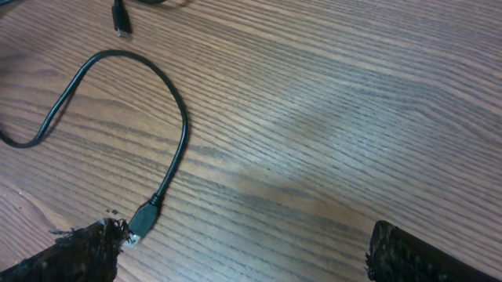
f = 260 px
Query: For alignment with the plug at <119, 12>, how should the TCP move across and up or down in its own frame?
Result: 11.5 cm to the left / 8.1 cm up.
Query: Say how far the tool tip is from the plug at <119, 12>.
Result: 22.5 cm.
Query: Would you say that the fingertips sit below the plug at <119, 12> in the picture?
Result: Yes.
